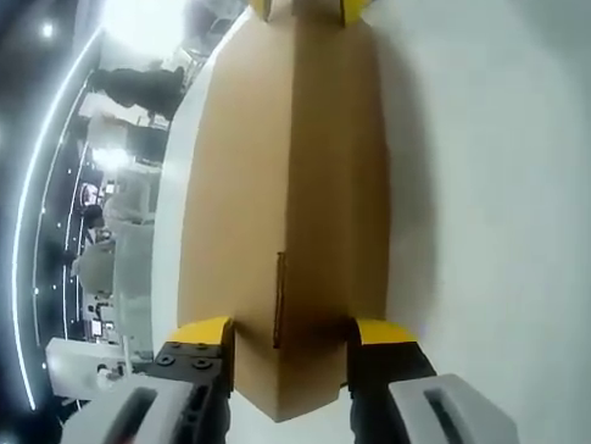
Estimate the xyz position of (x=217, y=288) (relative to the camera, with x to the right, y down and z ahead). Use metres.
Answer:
(-0.044, 0.038, 0.140)

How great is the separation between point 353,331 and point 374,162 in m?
0.107

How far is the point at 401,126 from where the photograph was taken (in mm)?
169

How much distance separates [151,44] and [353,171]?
3576 millimetres

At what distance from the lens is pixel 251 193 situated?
0.413 feet

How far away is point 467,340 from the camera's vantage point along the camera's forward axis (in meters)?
0.115

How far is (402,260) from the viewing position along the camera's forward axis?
159 mm

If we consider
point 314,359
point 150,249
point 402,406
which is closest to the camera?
point 402,406

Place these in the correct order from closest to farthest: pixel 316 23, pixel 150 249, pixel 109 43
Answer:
pixel 316 23 → pixel 150 249 → pixel 109 43

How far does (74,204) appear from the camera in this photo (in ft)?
10.363

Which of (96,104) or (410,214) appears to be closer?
(410,214)

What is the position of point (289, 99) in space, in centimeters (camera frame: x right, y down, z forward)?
(-0.3, -5.9, 11.4)

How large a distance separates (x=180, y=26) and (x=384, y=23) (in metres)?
2.914

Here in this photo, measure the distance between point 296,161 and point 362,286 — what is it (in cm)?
7.9

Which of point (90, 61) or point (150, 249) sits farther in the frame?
point (90, 61)

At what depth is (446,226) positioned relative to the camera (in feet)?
0.455

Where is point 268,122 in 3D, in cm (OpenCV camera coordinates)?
(-1.3, -5.0, 12.3)

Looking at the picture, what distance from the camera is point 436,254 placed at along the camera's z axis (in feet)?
0.464

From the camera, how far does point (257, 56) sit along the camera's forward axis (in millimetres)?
146

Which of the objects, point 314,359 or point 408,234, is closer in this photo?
point 314,359

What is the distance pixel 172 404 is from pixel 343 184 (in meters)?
0.118

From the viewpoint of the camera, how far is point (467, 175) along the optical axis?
130 mm

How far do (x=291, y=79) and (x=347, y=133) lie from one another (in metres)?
0.043
